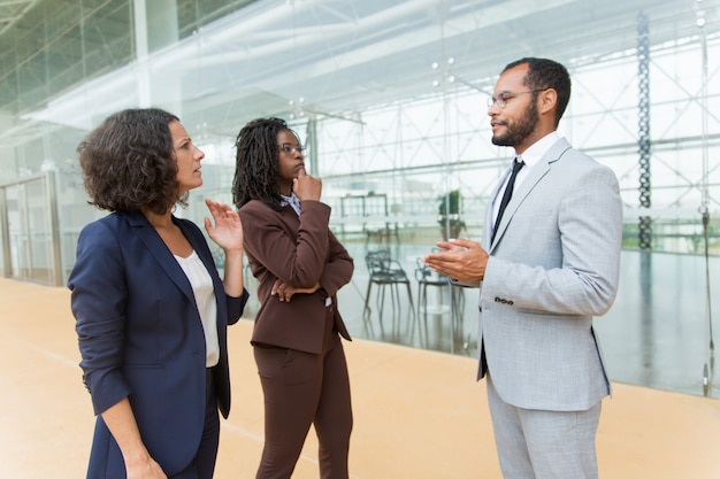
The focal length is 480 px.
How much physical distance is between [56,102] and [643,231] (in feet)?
37.6

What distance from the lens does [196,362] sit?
1185 mm

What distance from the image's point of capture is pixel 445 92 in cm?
447

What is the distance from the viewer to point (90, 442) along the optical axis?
110 inches

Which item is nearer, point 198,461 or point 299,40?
point 198,461

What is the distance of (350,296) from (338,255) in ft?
12.2

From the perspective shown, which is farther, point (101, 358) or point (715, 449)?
point (715, 449)

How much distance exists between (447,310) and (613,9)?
113 inches

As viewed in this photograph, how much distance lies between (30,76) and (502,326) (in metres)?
13.4

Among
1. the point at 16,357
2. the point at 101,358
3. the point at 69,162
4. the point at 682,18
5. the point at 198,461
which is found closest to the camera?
the point at 101,358

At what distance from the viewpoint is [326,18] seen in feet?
17.7

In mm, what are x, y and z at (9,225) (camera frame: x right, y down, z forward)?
(-8611, -339, 11852)

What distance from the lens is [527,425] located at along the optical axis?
4.17 feet

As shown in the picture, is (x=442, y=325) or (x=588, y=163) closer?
(x=588, y=163)

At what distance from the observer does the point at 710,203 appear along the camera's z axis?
130 inches

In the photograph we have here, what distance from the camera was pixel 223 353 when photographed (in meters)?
1.36

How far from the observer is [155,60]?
8.03 m

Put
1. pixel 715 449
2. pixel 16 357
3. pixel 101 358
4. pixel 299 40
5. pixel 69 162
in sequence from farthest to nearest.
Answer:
pixel 69 162, pixel 299 40, pixel 16 357, pixel 715 449, pixel 101 358

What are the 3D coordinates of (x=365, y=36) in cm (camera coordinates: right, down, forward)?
(6, -216, 512)

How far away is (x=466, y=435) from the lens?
2695mm

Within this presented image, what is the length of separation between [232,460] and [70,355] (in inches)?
117

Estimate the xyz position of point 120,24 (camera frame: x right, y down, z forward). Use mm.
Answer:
(-4435, -3978, 8914)

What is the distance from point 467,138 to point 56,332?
513cm
